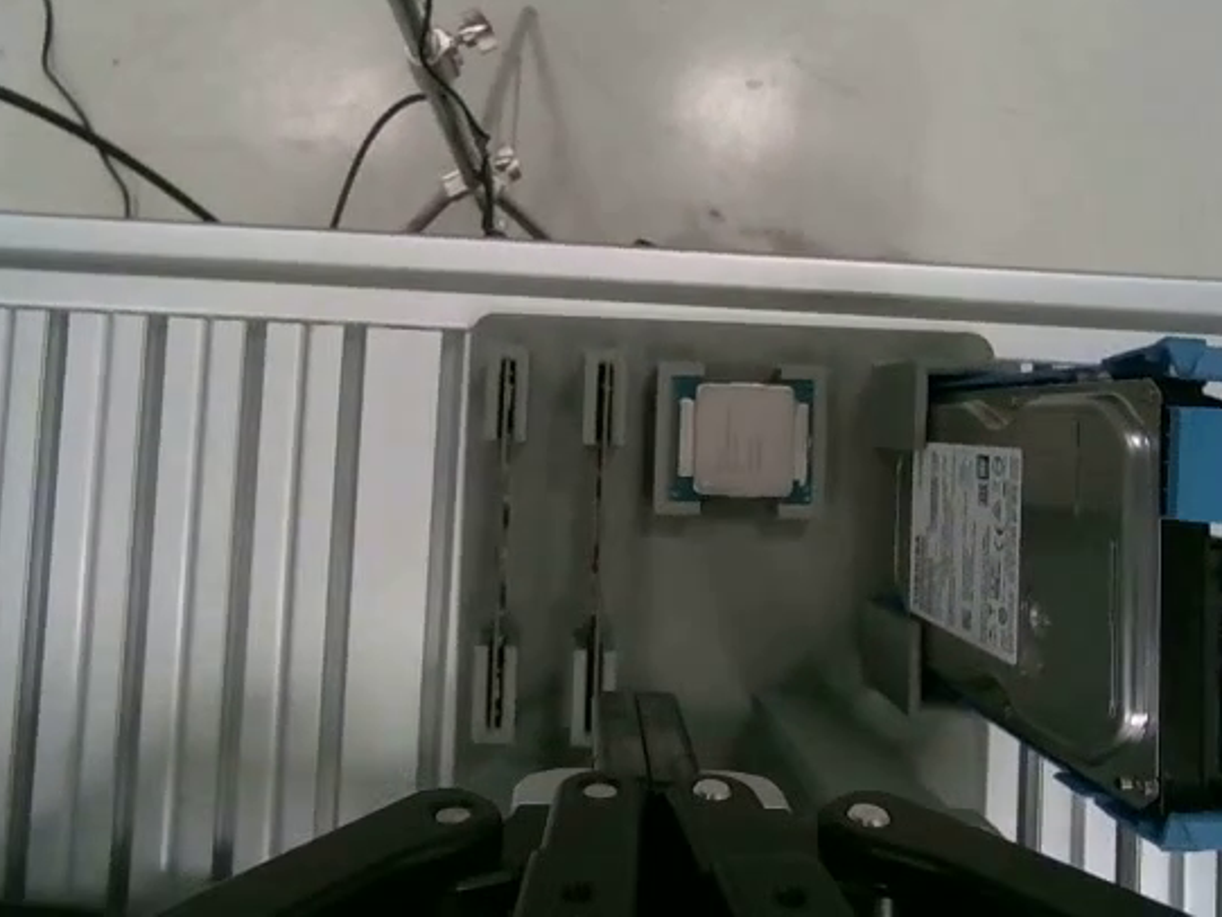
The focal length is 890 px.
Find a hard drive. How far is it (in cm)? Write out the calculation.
Position in the image: (1074, 610)
Endpoints: (1067, 382), (1067, 766)
Span in the image = 766 − 382 = 384 px
Actual span ≈ 9.9 cm
Distance = focal length × actual span ÷ span in the image = 890 × 9.9 ÷ 384 = 22.9 cm
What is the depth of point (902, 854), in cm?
9.3
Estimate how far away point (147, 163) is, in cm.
121.4
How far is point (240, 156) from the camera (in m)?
1.218
